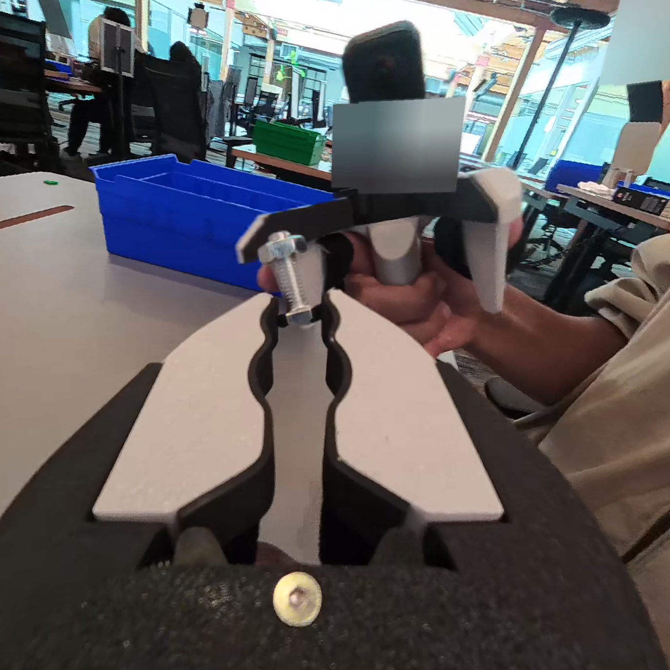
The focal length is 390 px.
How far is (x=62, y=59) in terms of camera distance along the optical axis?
3.072 metres

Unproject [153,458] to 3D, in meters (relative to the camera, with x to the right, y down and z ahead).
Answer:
(-0.033, 0.022, 0.069)

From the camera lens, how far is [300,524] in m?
0.231

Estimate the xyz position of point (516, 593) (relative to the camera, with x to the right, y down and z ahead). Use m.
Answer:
(0.024, 0.035, 0.056)

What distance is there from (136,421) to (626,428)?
1.134ft

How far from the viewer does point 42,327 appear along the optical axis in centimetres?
31.8

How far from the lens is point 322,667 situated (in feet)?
0.145

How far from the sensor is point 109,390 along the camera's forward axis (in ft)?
0.915

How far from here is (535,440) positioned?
1.313ft

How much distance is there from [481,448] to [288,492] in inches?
7.74

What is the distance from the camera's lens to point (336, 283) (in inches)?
8.54

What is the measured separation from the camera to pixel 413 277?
0.246m

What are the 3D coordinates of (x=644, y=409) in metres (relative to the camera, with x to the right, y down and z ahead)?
(0.217, 0.053, 0.301)

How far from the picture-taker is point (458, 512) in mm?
66
